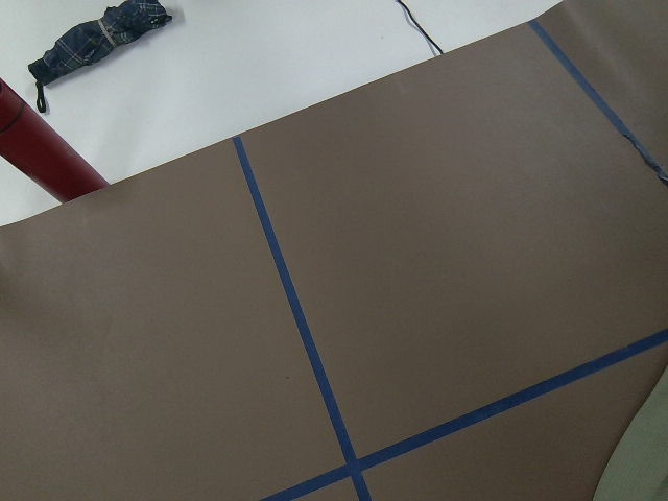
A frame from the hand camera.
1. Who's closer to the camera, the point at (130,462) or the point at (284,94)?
point at (130,462)
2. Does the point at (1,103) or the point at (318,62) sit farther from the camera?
point at (318,62)
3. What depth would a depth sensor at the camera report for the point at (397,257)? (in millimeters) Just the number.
504
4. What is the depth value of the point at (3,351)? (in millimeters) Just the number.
519
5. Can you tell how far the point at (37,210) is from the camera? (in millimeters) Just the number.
699
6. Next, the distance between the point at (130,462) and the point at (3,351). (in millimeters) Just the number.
199
